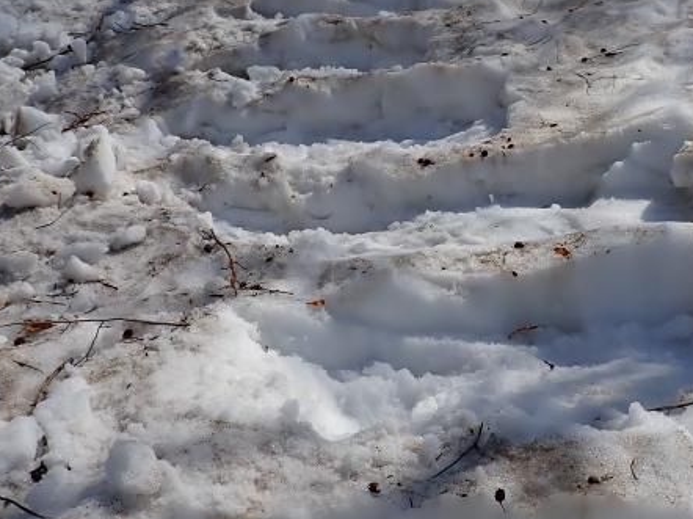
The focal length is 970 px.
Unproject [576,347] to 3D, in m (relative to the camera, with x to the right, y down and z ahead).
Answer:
(0.54, 0.20, 2.29)

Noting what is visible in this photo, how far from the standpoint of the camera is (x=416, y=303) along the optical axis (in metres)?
2.42

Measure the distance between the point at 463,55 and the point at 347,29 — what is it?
1.63ft

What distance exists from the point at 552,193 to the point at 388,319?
2.40 feet

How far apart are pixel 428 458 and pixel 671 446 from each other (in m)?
0.48

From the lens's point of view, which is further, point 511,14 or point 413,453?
point 511,14

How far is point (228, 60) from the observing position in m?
3.63

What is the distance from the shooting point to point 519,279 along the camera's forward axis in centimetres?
241

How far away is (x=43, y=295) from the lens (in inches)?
101

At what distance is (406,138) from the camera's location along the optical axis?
3.19 metres

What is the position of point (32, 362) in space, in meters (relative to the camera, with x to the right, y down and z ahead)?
(-0.73, 0.24, 2.29)

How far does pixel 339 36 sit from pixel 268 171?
3.16ft

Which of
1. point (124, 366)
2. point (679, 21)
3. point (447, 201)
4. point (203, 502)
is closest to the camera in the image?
point (203, 502)

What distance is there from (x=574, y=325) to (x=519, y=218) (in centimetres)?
44

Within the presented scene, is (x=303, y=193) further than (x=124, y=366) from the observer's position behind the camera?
Yes

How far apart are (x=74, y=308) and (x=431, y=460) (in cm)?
105

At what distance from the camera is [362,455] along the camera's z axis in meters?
2.01

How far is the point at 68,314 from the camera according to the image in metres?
2.48

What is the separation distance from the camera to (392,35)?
12.0 feet

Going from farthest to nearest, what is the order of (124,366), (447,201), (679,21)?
(679,21) → (447,201) → (124,366)

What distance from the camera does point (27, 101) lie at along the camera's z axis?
3478mm

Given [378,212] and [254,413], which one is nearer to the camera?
[254,413]

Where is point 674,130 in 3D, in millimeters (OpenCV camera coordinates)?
(967, -379, 2816)
